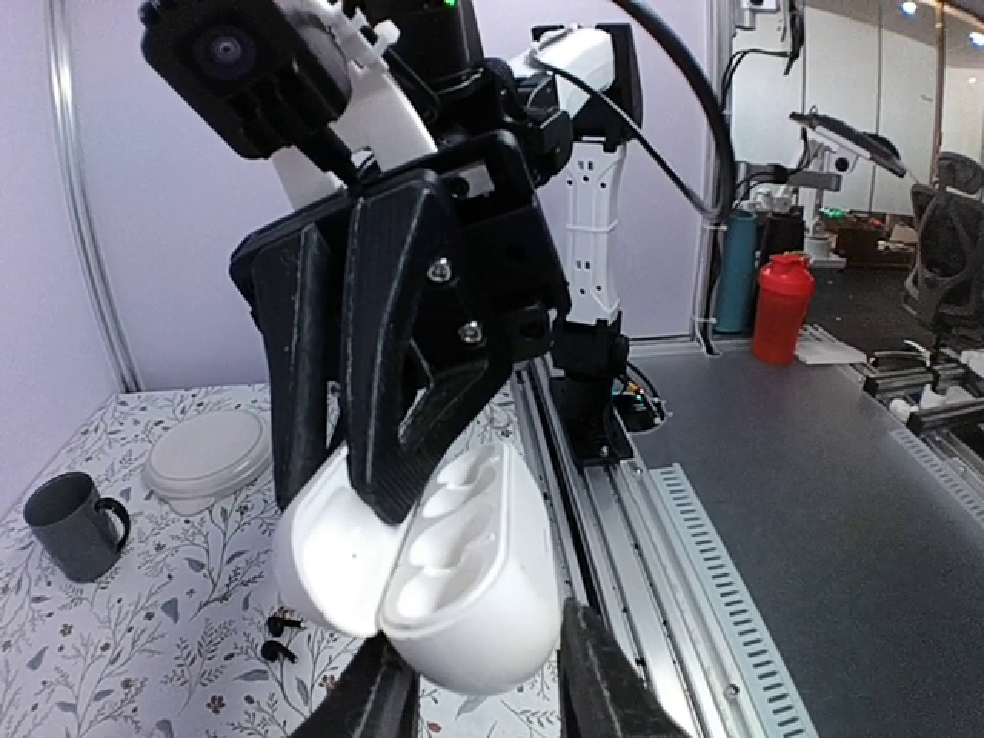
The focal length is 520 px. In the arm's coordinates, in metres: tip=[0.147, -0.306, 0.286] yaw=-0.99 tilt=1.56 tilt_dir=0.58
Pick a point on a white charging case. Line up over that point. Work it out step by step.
White charging case: at (455, 583)
Going straight down, the gripper lands at: (489, 627)
Offset right in the picture ~ -0.004 m
Offset up in the picture ~ -0.008 m, ignoring height (the point only appears above the landing spot because of the viewpoint)
Picture right, in the arm's axes = (cos(yaw), sin(yaw)) = (cos(-0.99), sin(-0.99)) = (0.549, -0.836)
Picture up, in the arm's axes = (-sin(yaw), cos(yaw)) = (0.836, 0.549)
Move = offset right * picture right + offset up * picture up = -0.004 * (0.549, -0.836) + (-0.008) * (0.836, 0.549) = (-0.009, -0.001) m
Target = tip + move = (0.147, -0.306) + (-0.009, -0.001) = (0.138, -0.307) m
Length of the move = sqrt((-0.009)**2 + (-0.001)**2) = 0.009 m
Lined up before the move (within 0.02 m)? 0.009 < 0.02, so yes
